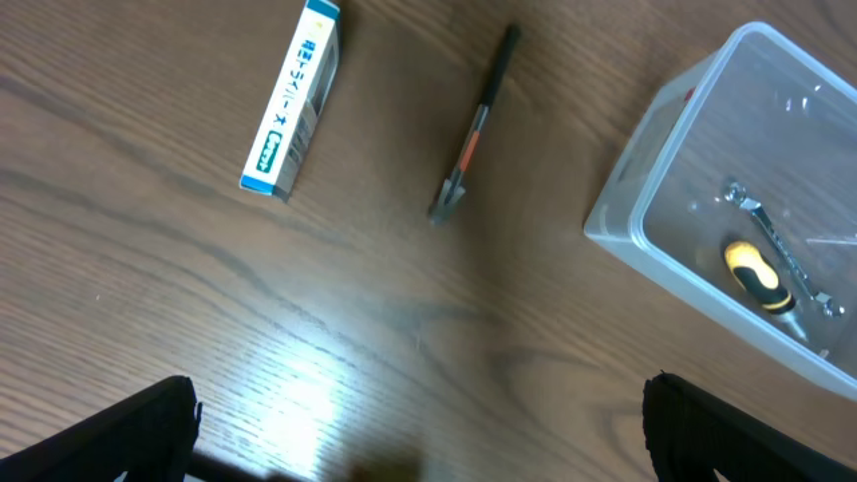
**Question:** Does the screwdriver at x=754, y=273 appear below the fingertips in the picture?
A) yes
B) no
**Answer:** B)

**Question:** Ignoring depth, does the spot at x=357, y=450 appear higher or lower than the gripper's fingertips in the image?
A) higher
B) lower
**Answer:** B)

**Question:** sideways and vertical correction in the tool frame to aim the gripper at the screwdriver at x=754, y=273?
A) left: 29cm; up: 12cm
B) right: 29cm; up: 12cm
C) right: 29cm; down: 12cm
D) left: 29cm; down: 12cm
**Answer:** C)

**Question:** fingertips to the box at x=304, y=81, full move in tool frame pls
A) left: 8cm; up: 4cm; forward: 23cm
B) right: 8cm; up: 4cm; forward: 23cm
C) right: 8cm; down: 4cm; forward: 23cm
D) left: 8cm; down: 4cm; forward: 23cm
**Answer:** A)

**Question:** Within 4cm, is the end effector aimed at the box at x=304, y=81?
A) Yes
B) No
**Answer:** B)

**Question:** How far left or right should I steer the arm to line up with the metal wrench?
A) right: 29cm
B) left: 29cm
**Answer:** A)

